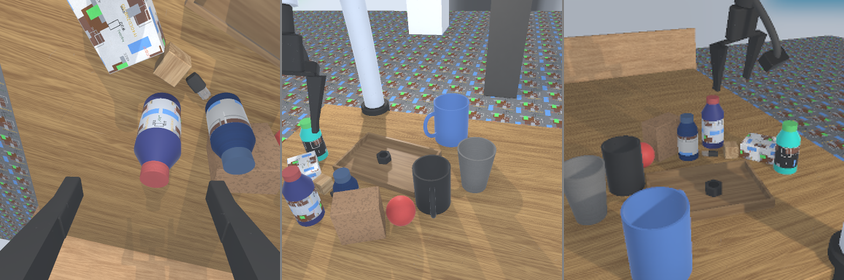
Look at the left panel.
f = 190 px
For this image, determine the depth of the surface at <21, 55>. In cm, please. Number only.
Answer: 25.4
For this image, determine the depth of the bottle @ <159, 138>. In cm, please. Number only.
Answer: 19.9
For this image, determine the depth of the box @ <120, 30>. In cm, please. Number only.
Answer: 17.9
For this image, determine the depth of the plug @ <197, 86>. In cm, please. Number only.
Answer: 23.3
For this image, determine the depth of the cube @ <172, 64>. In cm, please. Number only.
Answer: 20.1
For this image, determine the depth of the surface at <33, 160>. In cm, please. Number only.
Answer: 42.9
